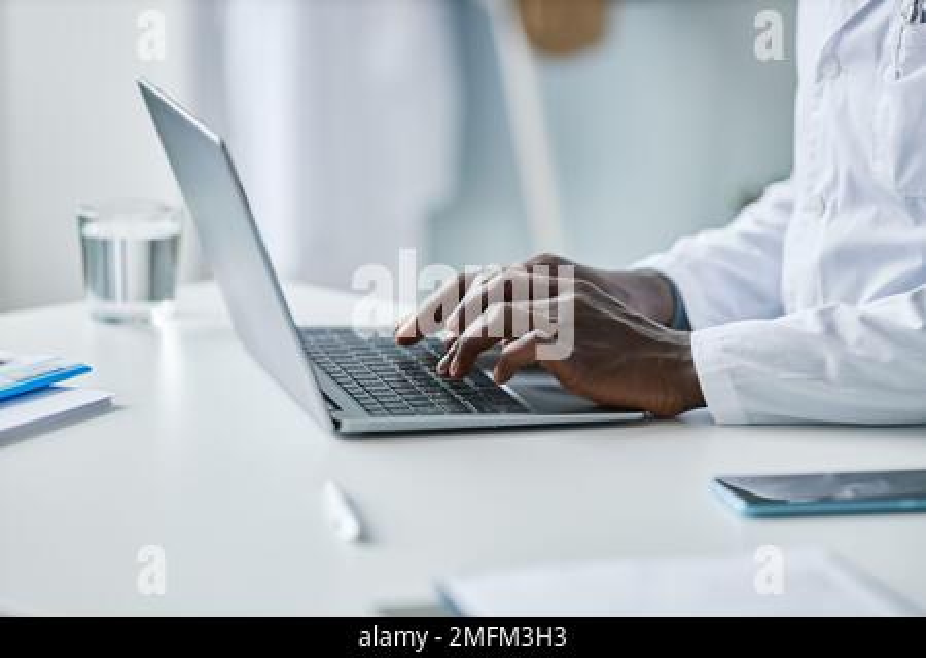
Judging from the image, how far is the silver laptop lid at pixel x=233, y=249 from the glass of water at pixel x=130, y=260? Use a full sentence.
A string stretched from the silver laptop lid at pixel x=233, y=249 to the glass of water at pixel x=130, y=260 would measure 0.8 ft.
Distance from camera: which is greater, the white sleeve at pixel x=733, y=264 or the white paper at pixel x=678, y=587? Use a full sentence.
Depth comparison of the white sleeve at pixel x=733, y=264 and the white paper at pixel x=678, y=587: the farther is the white sleeve.
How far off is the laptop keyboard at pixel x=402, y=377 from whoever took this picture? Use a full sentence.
The z-distance from the camera to the laptop keyboard at pixel x=402, y=377 is 4.4 ft.
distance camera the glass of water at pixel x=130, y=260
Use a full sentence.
From the look of it, the glass of water at pixel x=130, y=260 is 5.1 ft from the camera.
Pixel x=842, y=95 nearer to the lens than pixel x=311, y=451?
nope
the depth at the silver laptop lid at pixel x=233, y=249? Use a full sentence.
From the viewpoint of this photo, the silver laptop lid at pixel x=233, y=249 is 4.3 ft away.
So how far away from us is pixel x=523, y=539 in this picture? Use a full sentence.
In camera coordinates, pixel x=523, y=539 has a depth of 3.6 ft.
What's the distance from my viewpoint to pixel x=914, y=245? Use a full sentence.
Along the camera's viewing axis, pixel x=914, y=245 is 4.5 ft out.
